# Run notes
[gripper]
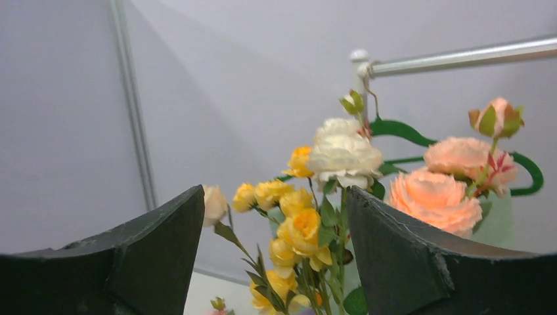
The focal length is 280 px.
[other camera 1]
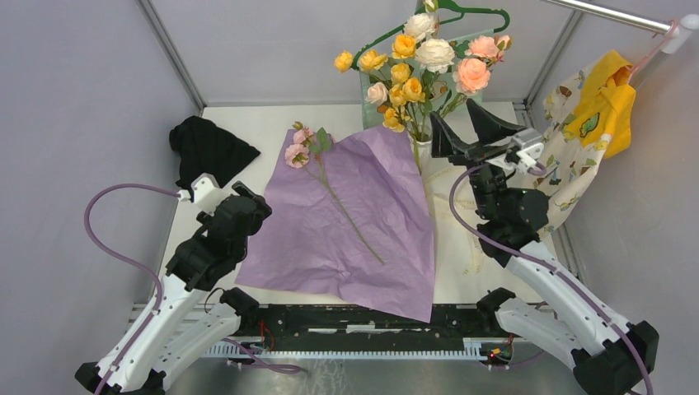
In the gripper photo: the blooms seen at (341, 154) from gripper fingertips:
134 mm.
